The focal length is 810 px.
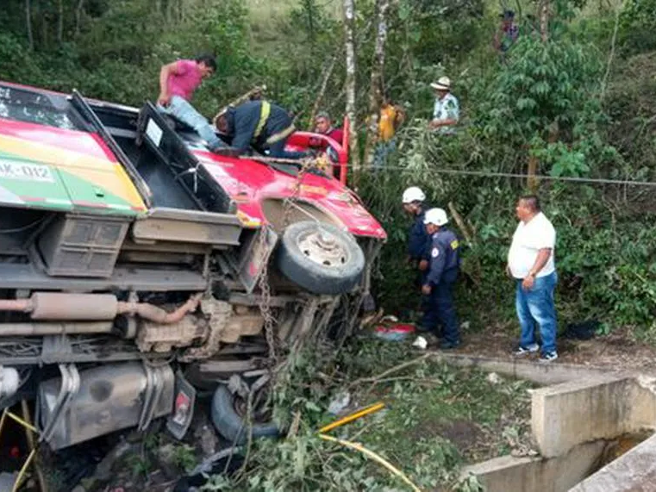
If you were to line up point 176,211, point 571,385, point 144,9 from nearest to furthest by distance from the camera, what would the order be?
point 176,211, point 571,385, point 144,9

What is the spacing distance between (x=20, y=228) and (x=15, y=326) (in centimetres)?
57

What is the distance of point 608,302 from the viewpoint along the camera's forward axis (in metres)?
7.56

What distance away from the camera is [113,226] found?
479 cm

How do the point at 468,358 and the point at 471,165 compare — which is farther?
the point at 471,165

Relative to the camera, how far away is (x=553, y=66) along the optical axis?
7.78 metres

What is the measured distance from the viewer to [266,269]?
5448 mm

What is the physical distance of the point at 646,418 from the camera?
240 inches

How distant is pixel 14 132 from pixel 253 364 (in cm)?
228

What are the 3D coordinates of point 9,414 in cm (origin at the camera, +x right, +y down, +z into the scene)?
(-220, 116, 560)

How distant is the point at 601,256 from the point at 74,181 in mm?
5081

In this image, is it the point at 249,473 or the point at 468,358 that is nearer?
the point at 249,473

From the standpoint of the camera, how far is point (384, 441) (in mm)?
5542

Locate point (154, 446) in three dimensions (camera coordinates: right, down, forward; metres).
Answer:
(-1.23, 1.43, 5.77)

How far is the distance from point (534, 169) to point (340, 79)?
127 inches

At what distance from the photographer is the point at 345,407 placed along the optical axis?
240 inches

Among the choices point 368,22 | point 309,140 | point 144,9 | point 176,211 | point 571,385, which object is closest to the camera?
point 176,211

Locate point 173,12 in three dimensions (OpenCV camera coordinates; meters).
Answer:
(-2.78, -4.21, 14.58)

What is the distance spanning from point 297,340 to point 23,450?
2452 mm

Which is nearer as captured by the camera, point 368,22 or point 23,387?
point 23,387

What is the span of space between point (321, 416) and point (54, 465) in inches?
81.8

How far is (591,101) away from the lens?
8567mm

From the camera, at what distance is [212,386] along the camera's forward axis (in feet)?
19.2
